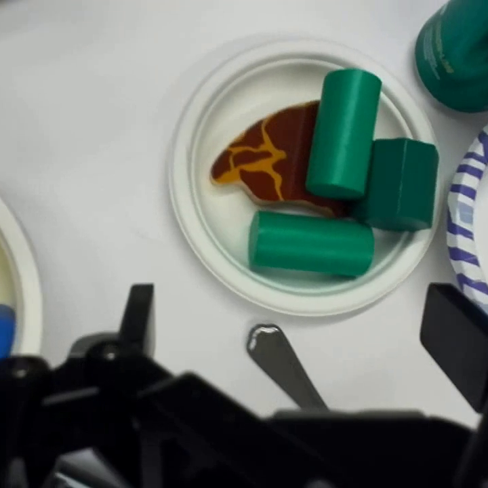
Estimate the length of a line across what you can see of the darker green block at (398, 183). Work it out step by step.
True span ≈ 3.4 cm
Endpoints: (368, 179), (435, 189)
Span in the image = √((435 − 368)² + (189 − 179)²) = 68 px
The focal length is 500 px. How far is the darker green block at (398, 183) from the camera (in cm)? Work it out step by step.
Distance from the camera = focal length × true span / span in the image = 500 × 3.4 / 68 = 25.0 cm
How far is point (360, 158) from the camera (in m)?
0.250
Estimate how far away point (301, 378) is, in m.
0.276
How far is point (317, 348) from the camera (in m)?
0.280
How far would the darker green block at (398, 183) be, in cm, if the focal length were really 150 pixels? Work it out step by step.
Distance from the camera = focal length × true span / span in the image = 150 × 3.4 / 68 = 7.5 cm
